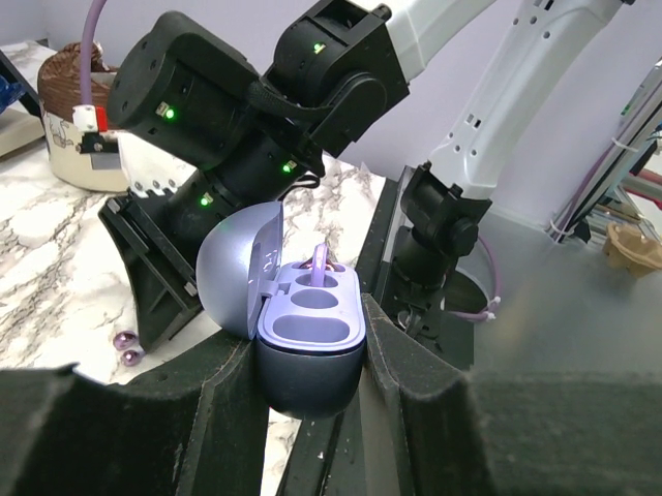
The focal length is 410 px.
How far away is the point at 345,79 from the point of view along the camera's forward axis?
0.783 feet

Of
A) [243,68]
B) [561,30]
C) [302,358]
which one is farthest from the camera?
[561,30]

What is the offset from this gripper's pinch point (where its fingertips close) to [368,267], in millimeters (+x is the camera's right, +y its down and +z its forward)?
(51, -1, 371)

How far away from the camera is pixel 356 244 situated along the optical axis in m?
0.550

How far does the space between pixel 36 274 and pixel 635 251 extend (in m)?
0.874

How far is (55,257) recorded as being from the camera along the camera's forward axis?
0.393 metres

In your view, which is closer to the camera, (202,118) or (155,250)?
(202,118)

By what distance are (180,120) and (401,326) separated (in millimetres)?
316

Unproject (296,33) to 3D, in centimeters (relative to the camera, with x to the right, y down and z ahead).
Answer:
(-2.4, -14.1, 25.9)

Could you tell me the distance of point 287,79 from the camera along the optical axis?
26.1 centimetres

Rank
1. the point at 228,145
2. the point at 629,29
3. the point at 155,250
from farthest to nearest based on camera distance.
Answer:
the point at 629,29 > the point at 155,250 > the point at 228,145

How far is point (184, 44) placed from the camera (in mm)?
200

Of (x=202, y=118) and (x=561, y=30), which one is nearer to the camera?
(x=202, y=118)

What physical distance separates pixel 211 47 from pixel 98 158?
0.160 m

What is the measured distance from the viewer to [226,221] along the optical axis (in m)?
0.102

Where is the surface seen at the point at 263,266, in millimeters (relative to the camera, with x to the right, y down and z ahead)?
(-19, 4, 108)

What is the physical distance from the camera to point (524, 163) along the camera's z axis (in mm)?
687

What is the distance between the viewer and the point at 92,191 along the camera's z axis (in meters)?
0.481

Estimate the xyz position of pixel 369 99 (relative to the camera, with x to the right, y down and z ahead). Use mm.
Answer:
(22, -94, 247)

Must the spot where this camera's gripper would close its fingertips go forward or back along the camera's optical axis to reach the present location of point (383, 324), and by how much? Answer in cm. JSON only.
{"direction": "back", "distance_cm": 4.3}

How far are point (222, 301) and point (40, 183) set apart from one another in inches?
19.67

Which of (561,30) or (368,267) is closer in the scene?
(561,30)

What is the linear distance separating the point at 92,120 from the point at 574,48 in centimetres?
38.7

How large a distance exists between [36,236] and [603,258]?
84.2cm

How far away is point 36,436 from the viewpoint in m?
0.032

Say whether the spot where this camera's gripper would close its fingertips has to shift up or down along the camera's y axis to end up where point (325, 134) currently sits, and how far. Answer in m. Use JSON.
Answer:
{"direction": "up", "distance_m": 0.091}

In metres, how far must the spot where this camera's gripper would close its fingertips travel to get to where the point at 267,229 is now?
0.051
